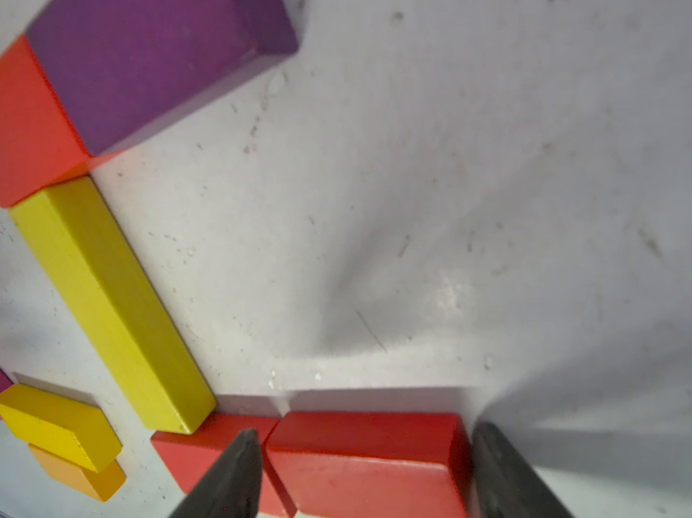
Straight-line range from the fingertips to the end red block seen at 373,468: 0.6 cm.
